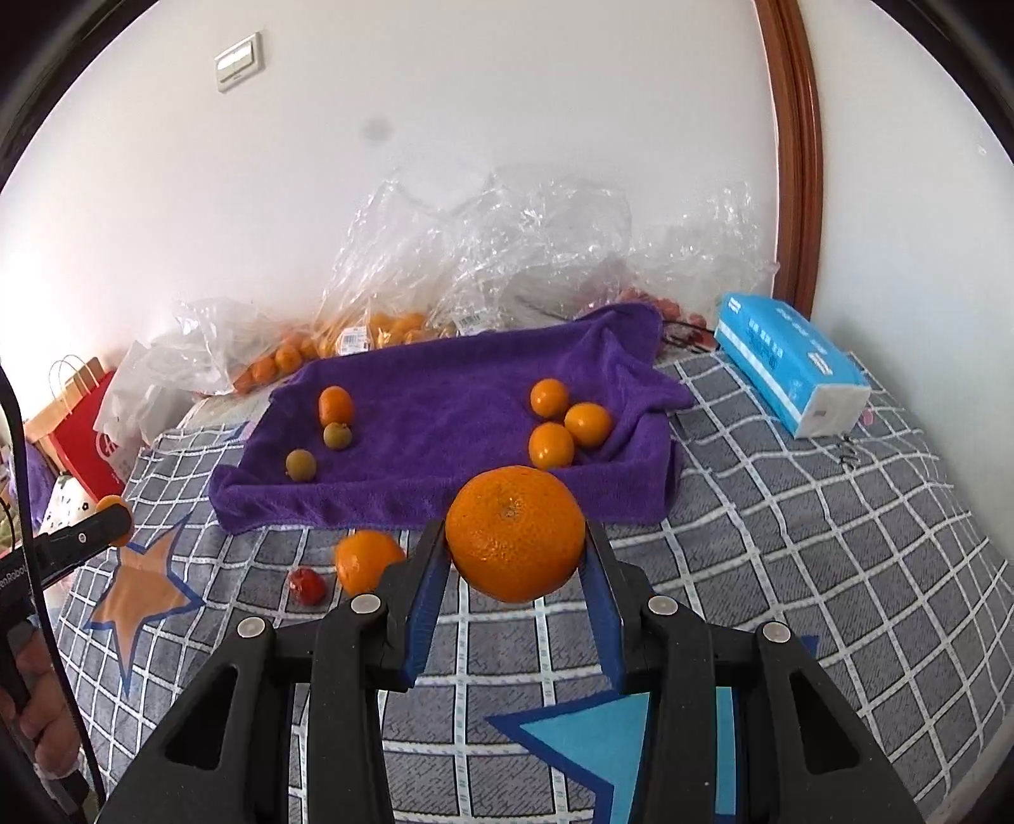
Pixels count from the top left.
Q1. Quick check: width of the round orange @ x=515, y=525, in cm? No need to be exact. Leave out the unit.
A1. 4

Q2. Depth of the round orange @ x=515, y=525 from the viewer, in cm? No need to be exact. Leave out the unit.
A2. 10

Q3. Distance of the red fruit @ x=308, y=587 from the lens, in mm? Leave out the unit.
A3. 203

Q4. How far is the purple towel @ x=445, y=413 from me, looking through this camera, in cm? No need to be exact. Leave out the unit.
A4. 34

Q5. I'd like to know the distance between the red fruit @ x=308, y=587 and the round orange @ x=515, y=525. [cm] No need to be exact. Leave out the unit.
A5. 18

